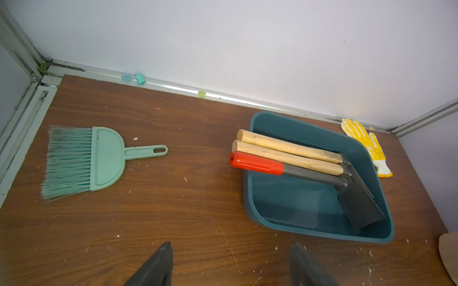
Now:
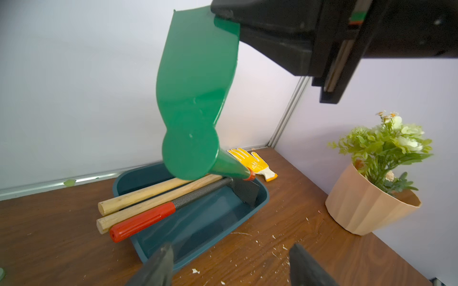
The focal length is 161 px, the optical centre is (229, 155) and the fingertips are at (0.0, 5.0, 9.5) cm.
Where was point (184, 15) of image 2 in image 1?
out of view
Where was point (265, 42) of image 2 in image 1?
out of view
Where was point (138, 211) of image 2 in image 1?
[262, 154]
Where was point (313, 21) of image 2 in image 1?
out of view
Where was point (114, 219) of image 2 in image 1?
[246, 148]
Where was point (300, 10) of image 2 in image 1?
out of view
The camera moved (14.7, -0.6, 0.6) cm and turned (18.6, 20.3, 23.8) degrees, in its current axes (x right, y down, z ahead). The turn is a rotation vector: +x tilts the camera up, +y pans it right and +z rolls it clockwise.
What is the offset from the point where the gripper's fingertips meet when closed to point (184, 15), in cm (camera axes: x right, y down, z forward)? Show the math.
In image 1: out of view, so can't triangulate
Depth ~ 12.5 cm
Right of the camera ~ -3.4 cm
Down from the camera ~ -10.2 cm
From the fingertips = (right, down, depth) - fingertips = (-3.4, -10.2, 12.5) - (0.0, 5.0, 9.5) = (-3.4, -15.2, 3.0) cm
Between the fingers? no
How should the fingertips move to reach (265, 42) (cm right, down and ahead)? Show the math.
In image 1: out of view, so can't triangulate
Depth ~ 10.2 cm
Right of the camera ~ 2.3 cm
Down from the camera ~ -6.7 cm
From the fingertips = (right, down, depth) - fingertips = (2.3, -6.7, 10.2) - (0.0, 5.0, 9.5) = (2.3, -11.7, 0.7) cm
Between the fingers? no
